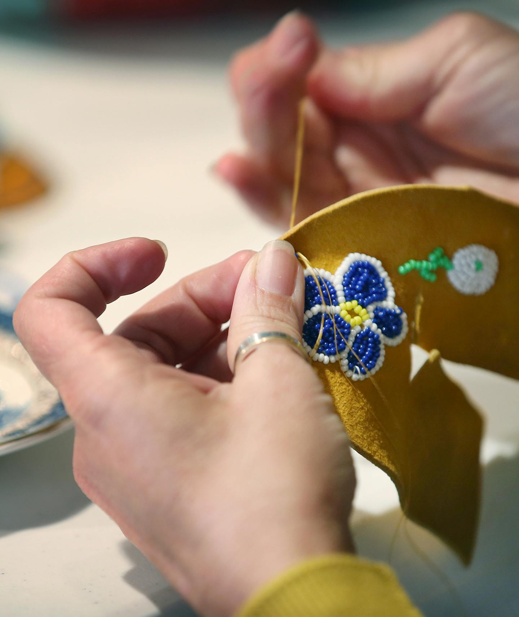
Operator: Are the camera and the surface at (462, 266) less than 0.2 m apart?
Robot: Nope
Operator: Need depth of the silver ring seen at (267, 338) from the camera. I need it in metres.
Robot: 0.276 m
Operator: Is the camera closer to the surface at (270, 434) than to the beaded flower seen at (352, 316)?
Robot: Yep
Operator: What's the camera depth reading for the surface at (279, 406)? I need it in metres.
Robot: 0.262 m
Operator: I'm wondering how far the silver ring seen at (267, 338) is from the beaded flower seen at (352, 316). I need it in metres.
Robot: 0.041 m
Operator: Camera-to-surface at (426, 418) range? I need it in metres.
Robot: 0.324 m
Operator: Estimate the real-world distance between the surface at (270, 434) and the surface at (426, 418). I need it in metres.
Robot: 0.088 m
